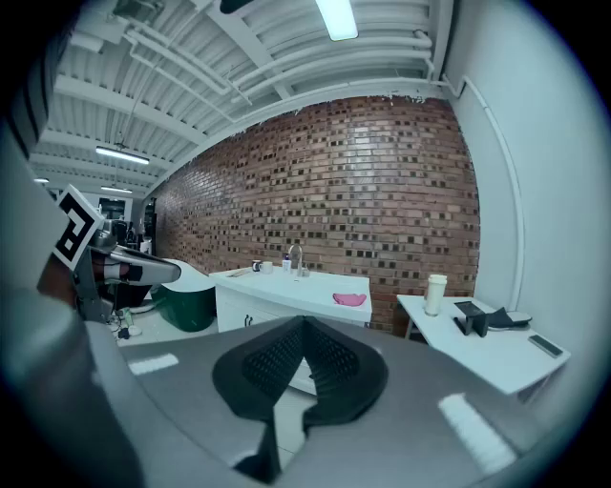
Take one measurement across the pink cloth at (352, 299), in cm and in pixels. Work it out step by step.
Physical size ≈ 14.9 cm
Edge pixels: (334, 299), (365, 300)
Size in pixels = √((365 − 334)² + (300 − 299)²) = 31 px
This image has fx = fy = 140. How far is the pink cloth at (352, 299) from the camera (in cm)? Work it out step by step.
Distance from the camera = focal length × physical size ÷ size in pixels = 140 × 14.9 ÷ 31 = 67.3 cm
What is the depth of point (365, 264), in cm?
99.5
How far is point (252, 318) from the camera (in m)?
0.772
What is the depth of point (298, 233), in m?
1.175
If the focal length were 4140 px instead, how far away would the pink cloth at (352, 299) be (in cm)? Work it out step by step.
Distance from the camera = focal length × physical size ÷ size in pixels = 4140 × 14.9 ÷ 31 = 1989.9 cm
